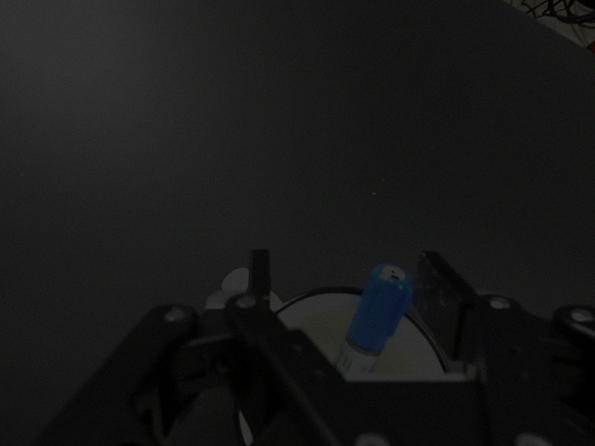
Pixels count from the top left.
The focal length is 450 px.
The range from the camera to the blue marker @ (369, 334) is 169 mm.
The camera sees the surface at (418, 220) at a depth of 320 mm.
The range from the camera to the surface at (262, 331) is 105 mm.
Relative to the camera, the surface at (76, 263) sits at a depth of 284 mm.
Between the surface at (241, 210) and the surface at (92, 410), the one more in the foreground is the surface at (92, 410).
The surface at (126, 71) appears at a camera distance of 333 mm.
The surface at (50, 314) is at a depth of 272 mm.
